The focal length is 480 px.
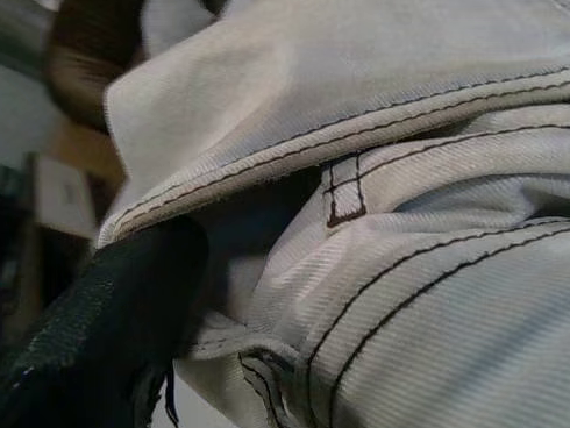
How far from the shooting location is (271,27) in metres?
0.115

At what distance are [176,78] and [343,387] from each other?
0.279 ft

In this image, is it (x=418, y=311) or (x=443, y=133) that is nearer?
(x=418, y=311)

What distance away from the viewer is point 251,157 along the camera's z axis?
89mm

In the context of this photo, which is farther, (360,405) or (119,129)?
(119,129)

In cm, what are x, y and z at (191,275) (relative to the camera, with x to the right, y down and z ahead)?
(-1.7, 1.2, 8.8)

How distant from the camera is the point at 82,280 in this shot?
69 millimetres

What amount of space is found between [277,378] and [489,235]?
0.141 feet

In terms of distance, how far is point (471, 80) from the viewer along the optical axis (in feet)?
0.304

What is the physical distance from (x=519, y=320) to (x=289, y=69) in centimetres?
6.7

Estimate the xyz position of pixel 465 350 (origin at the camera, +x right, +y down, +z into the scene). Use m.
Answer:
(0.024, 0.018, 0.061)

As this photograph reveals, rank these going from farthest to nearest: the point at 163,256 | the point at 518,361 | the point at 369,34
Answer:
the point at 369,34 > the point at 163,256 > the point at 518,361

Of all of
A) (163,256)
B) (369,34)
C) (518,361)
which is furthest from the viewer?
(369,34)

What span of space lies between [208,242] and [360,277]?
3.6 centimetres

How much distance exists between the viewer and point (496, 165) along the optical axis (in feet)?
0.255

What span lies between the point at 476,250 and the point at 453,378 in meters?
0.019

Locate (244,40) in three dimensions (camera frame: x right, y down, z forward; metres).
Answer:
(-0.010, -0.043, 0.116)

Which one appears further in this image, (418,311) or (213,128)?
(213,128)

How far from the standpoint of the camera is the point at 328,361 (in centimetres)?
7.2

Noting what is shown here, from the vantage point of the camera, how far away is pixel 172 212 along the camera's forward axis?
8.9 centimetres

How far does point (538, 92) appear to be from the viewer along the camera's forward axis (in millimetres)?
89

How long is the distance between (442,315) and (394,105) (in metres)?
0.045

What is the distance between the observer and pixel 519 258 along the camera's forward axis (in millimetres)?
67
